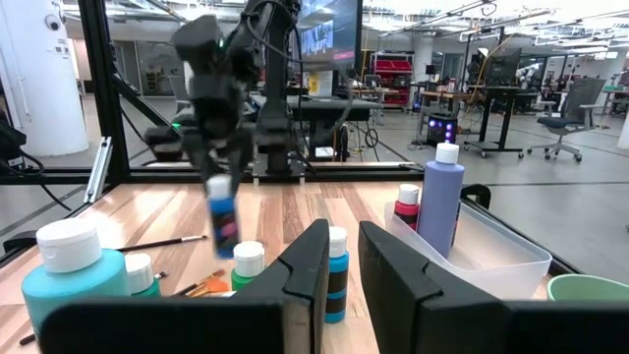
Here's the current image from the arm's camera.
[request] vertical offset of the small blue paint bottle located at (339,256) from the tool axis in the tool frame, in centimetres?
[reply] down: 13.0 centimetres
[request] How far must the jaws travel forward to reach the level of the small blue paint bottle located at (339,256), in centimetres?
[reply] roughly 17.8 centimetres
